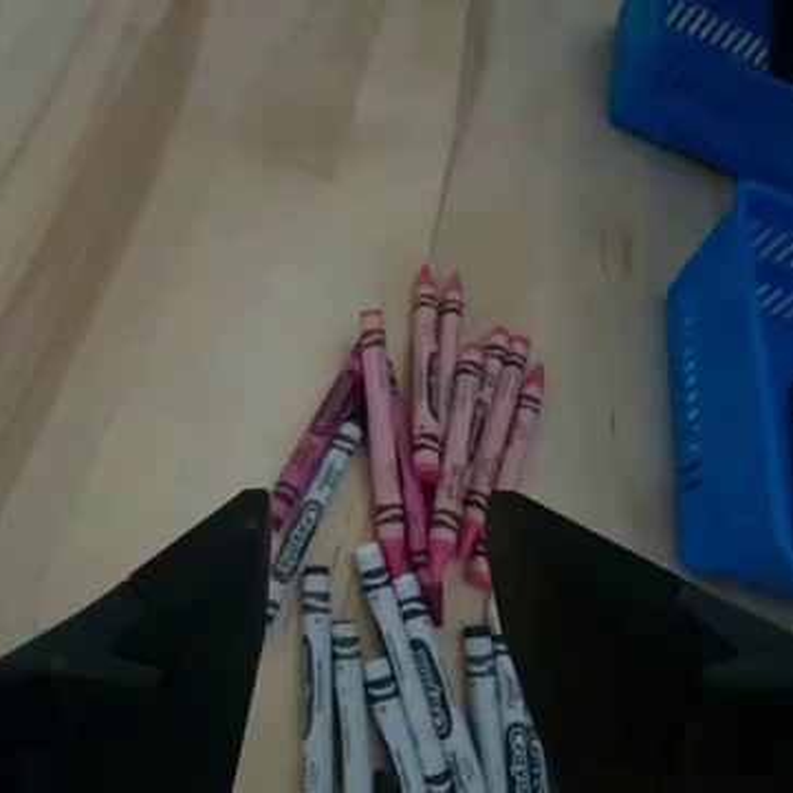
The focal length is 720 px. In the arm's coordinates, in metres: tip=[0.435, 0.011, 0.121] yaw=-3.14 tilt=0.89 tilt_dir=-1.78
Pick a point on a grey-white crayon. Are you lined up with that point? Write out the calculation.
Grey-white crayon: pixel (450, 723)
Spot straight below the gripper: (253, 660)
Gap right in the picture ≈ 0.058 m
Gap up in the picture ≈ -0.017 m
Picture right, in the arm's axes = (cos(yaw), sin(yaw)) = (cos(-3.14), sin(-3.14)) = (-1.000, -0.002)
Picture up, in the arm's axes = (-sin(yaw), cos(yaw)) = (0.002, -1.000)
Move = gap right × picture right + gap up × picture up = 0.058 × (-1.000, -0.002) + (-0.017) × (0.002, -1.000) = (-0.058, 0.017) m
New position = tip + move = (0.435, 0.011) + (-0.058, 0.017) = (0.377, 0.028) m
Length of the move = √((-0.058)² + 0.017²) = 0.060 m
Lined up (within 0.02 m)? 0.060 ≥ 0.02, so no
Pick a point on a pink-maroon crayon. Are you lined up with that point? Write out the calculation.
Pink-maroon crayon: pixel (390, 518)
Spot straight below the gripper: (253, 660)
Gap right in the picture ≈ 0.041 m
Gap up in the picture ≈ 0.044 m
Picture right, in the arm's axes = (cos(yaw), sin(yaw)) = (cos(-3.14), sin(-3.14)) = (-1.000, -0.002)
Picture up, in the arm's axes = (-sin(yaw), cos(yaw)) = (0.002, -1.000)
Move = gap right × picture right + gap up × picture up = 0.041 × (-1.000, -0.002) + 0.044 × (0.002, -1.000) = (-0.041, -0.044) m
New position = tip + move = (0.435, 0.011) + (-0.041, -0.044) = (0.394, -0.033) m
Length of the move = √((-0.041)² + (-0.044)²) = 0.060 m
Lined up (within 0.02 m)? 0.060 ≥ 0.02, so no
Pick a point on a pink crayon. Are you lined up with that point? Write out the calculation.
Pink crayon: pixel (426, 287)
Spot straight below the gripper: (253, 660)
Gap right in the picture ≈ 0.058 m
Gap up in the picture ≈ 0.138 m
Picture right, in the arm's axes = (cos(yaw), sin(yaw)) = (cos(-3.14), sin(-3.14)) = (-1.000, -0.002)
Picture up, in the arm's axes = (-sin(yaw), cos(yaw)) = (0.002, -1.000)
Move = gap right × picture right + gap up × picture up = 0.058 × (-1.000, -0.002) + 0.138 × (0.002, -1.000) = (-0.058, -0.138) m
New position = tip + move = (0.435, 0.011) + (-0.058, -0.138) = (0.377, -0.127) m
Length of the move = √((-0.058)² + (-0.138)²) = 0.150 m
Lined up (within 0.02 m)? 0.150 ≥ 0.02, so no
